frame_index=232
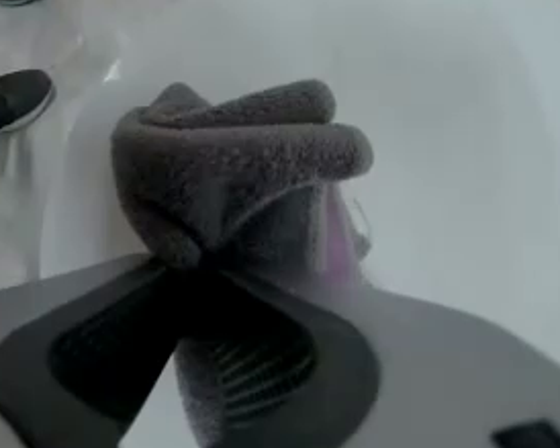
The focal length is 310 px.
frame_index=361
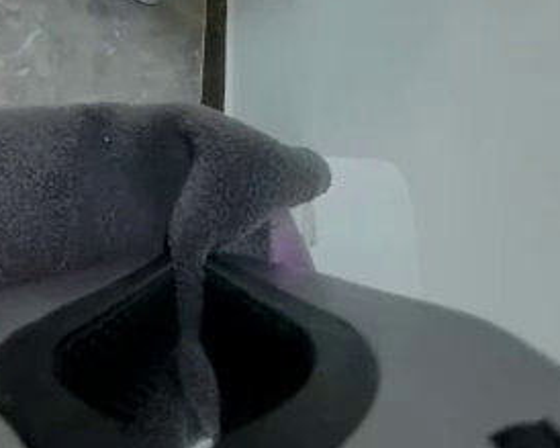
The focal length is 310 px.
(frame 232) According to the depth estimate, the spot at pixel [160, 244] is 9.8cm from the camera.
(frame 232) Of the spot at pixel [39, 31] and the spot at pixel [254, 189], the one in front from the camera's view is the spot at pixel [254, 189].
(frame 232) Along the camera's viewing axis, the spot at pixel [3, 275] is 45.5cm out.
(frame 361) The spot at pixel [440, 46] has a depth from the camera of 36.3cm.
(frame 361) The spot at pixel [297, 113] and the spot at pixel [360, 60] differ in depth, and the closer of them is the spot at pixel [360, 60].
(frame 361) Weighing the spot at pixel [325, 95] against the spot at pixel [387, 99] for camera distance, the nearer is the spot at pixel [387, 99].
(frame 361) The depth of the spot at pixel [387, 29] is 40.5cm.
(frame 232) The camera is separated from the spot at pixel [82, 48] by 48.2cm.
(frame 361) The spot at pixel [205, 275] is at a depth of 10.6cm.
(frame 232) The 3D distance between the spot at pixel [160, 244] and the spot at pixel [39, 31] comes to 70.1cm.
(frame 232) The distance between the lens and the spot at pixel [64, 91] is 47.6cm.
